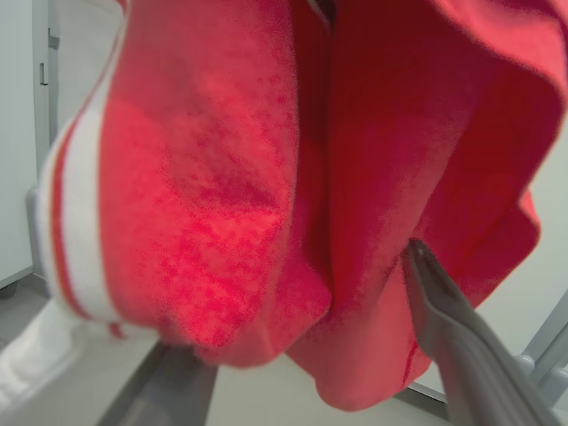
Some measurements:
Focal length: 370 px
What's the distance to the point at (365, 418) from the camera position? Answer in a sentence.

Looking through the camera, the point at (365, 418) is about 70 centimetres away.

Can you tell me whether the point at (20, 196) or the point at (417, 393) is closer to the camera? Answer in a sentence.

For the point at (20, 196) versus the point at (417, 393), closer to the camera is the point at (20, 196).

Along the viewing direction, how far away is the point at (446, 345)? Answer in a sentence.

Measured from the camera, the point at (446, 345) is 7 centimetres away.

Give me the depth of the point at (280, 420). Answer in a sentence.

The distance between the lens and the point at (280, 420) is 66 centimetres.

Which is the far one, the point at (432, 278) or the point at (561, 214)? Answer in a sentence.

As for the point at (432, 278) and the point at (561, 214), the farther away is the point at (561, 214).

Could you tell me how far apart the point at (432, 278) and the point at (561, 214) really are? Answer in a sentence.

A straight line from the point at (432, 278) to the point at (561, 214) would be 59 centimetres long.

